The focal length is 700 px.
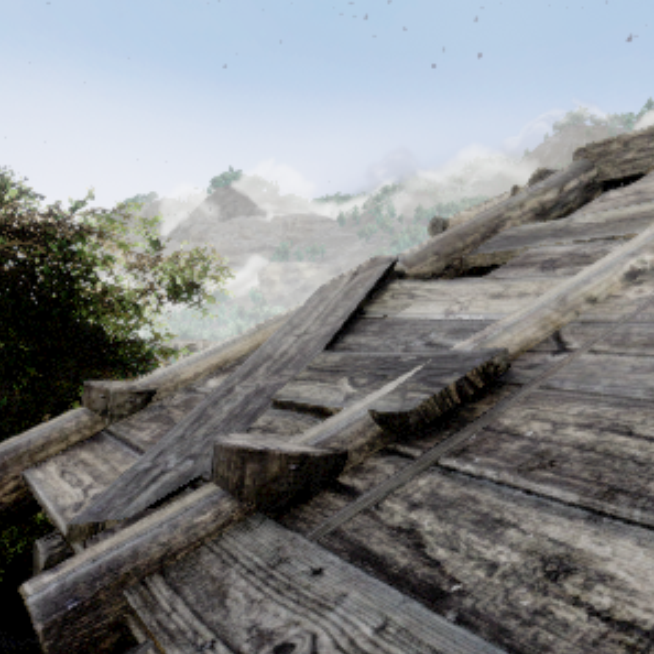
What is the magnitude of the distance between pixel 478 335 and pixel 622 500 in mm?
1540

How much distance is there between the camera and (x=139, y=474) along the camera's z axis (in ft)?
11.0

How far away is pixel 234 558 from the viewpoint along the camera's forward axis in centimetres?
239

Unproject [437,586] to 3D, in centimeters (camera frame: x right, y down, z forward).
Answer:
(31, 75, 196)

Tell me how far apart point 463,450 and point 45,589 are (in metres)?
1.61

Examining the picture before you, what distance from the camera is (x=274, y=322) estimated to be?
560 centimetres

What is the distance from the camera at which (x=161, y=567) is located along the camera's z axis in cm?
249

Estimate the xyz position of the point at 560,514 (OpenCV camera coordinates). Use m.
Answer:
(0.69, 0.56, 2.07)

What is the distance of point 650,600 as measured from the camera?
1.63 m

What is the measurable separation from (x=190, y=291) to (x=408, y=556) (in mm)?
12567

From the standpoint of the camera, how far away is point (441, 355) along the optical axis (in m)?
3.40

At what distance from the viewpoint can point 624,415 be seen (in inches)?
97.6

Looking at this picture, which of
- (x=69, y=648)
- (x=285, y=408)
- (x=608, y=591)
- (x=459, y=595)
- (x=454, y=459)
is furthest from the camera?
(x=285, y=408)

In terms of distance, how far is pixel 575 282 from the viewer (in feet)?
12.3

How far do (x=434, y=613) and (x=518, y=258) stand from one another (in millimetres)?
3730

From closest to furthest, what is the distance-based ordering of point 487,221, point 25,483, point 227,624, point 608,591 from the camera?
point 608,591 < point 227,624 < point 25,483 < point 487,221

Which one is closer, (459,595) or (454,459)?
(459,595)

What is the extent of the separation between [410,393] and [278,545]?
96 cm

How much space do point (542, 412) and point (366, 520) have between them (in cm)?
82

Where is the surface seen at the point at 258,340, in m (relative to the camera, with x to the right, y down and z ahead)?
(-0.54, 0.13, 5.46)

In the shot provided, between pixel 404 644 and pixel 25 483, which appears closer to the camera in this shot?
pixel 404 644

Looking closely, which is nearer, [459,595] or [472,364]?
[459,595]

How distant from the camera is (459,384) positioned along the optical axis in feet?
9.68
